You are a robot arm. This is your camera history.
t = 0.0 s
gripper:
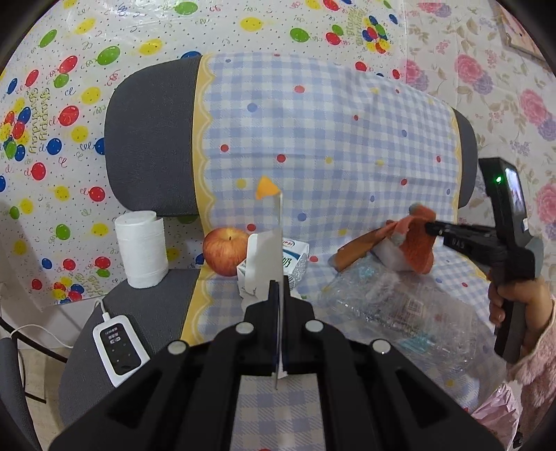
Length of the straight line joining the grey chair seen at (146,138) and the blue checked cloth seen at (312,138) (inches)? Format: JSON {"answer_in": 10.0}
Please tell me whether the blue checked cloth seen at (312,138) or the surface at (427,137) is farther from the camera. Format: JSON {"answer": "surface at (427,137)"}
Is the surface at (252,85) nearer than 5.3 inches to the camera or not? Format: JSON {"answer": false}
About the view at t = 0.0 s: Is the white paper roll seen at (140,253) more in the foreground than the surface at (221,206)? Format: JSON {"answer": true}
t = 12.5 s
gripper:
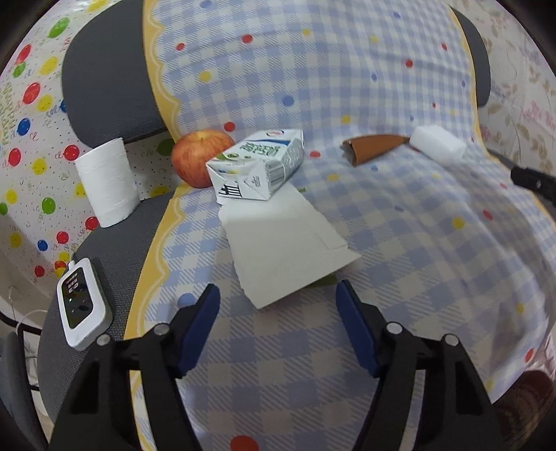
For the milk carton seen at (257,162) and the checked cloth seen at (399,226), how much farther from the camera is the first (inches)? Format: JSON {"answer_in": 1.3}
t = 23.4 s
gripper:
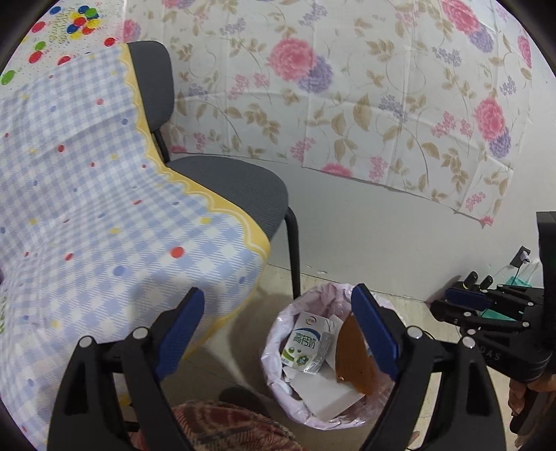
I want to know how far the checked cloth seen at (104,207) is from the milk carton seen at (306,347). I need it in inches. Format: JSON {"answer_in": 17.5}
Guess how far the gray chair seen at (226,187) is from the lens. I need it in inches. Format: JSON {"answer_in": 12.1}
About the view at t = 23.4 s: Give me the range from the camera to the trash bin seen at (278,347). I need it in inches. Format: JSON {"answer_in": 12.7}
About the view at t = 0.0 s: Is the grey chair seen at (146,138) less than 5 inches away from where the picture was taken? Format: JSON {"answer": false}
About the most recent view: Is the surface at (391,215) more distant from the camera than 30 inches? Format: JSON {"answer": false}
